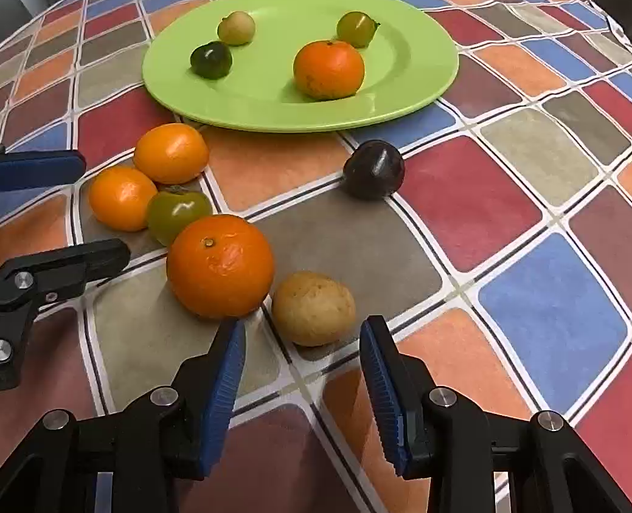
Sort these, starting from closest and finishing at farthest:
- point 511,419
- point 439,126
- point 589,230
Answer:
1. point 511,419
2. point 589,230
3. point 439,126

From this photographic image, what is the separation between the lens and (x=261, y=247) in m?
0.130

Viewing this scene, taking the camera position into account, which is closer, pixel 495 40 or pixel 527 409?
pixel 527 409

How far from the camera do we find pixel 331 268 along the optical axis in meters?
0.156

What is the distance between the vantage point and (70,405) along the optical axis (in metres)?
0.121

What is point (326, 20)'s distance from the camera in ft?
0.863

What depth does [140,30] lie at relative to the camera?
0.937ft

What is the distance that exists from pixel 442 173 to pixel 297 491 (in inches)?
6.31

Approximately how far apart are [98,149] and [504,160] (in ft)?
0.793

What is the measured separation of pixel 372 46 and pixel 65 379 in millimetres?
278

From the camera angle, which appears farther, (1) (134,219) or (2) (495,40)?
(2) (495,40)

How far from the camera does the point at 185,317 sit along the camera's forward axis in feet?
0.472

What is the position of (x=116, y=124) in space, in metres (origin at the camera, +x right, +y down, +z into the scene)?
(-0.129, -0.083, 0.207)

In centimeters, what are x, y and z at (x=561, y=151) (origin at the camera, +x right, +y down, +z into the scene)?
(15.9, -6.3, 19.7)

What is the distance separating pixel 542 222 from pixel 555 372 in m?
0.078

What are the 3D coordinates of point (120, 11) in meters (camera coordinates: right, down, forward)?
(-0.227, -0.280, 0.323)

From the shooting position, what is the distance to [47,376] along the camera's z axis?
126mm

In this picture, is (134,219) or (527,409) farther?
(134,219)

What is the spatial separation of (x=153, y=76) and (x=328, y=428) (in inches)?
8.62

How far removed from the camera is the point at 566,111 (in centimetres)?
22.0

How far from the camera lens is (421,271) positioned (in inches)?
6.11

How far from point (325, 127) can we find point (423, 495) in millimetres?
162

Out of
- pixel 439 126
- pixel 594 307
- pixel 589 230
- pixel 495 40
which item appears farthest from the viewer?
pixel 495 40
